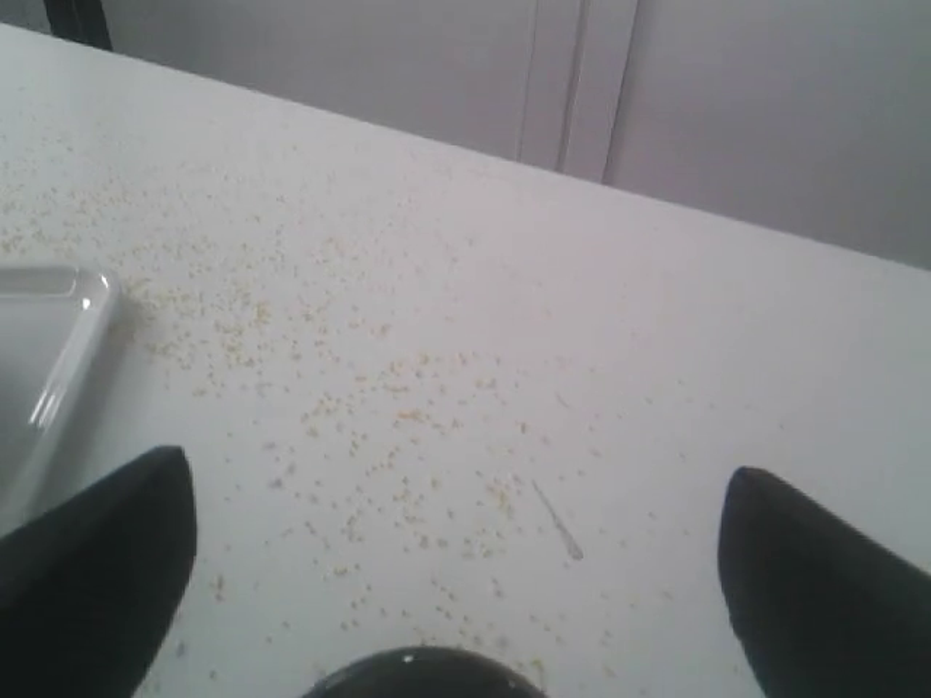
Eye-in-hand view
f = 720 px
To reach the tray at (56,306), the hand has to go left.
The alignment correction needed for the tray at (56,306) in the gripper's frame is 7.9 inches left and 1.8 inches down.
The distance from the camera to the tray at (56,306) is 14.1 inches.
